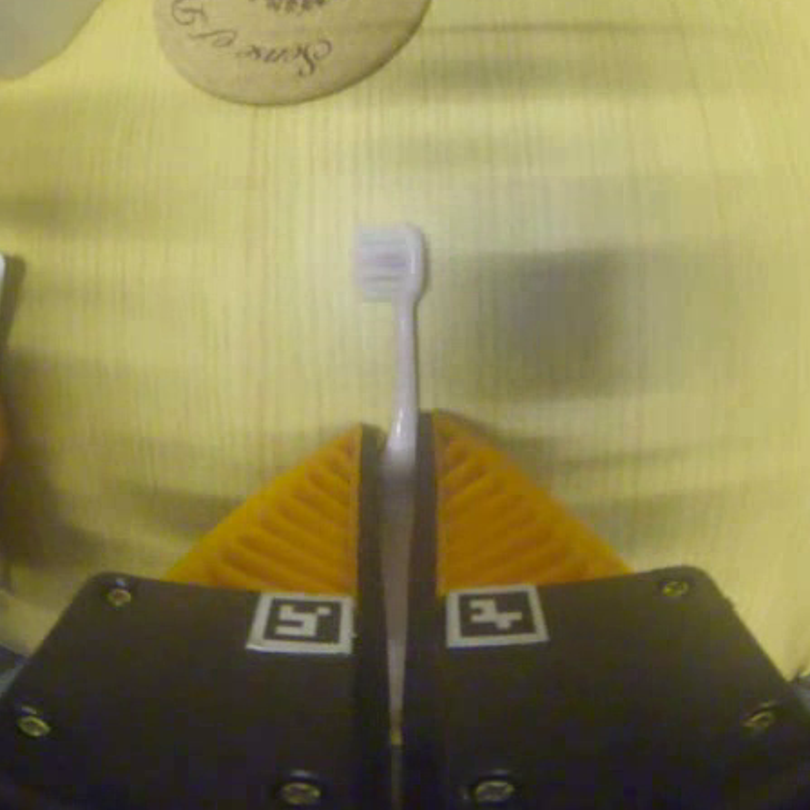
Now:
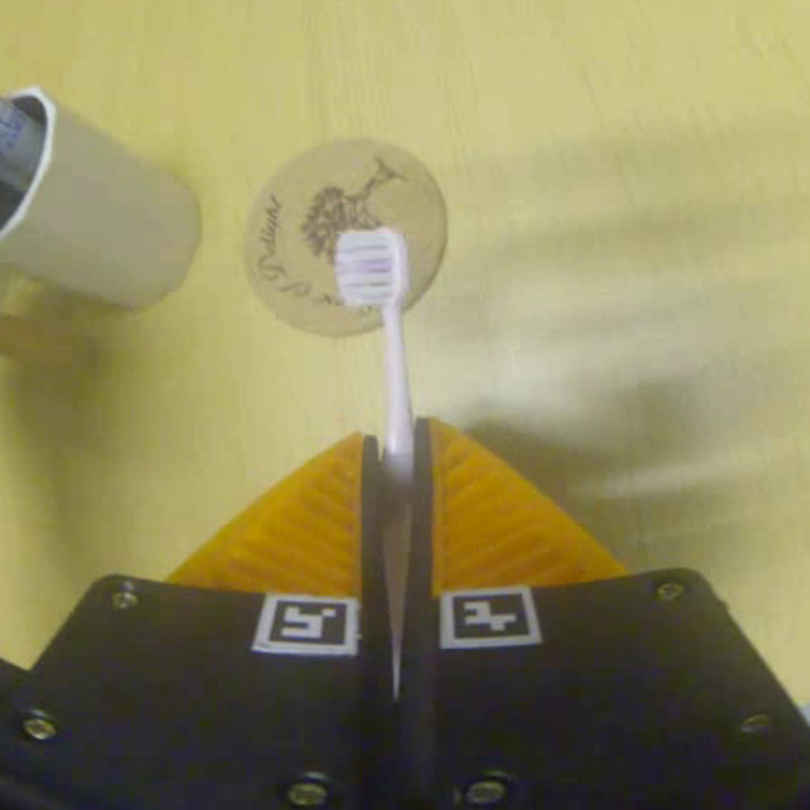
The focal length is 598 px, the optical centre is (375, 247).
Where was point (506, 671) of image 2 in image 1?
on the gripper
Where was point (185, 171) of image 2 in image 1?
out of view
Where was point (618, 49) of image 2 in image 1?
out of view
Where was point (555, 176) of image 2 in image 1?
out of view
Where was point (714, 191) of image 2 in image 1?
[762, 20]
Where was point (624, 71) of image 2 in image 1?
out of view
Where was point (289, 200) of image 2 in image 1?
out of view
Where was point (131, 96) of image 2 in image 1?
out of view
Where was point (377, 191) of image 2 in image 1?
out of view
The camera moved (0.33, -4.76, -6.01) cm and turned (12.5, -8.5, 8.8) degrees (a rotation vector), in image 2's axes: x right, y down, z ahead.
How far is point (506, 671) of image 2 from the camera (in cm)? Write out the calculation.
Same point in image 1: it moves with the camera, so can't triangulate
Depth by eye ≈ 5.6 cm
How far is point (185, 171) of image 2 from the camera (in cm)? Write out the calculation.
Same point in image 1: out of view, so can't triangulate
Depth by eye ≈ 30.0 cm
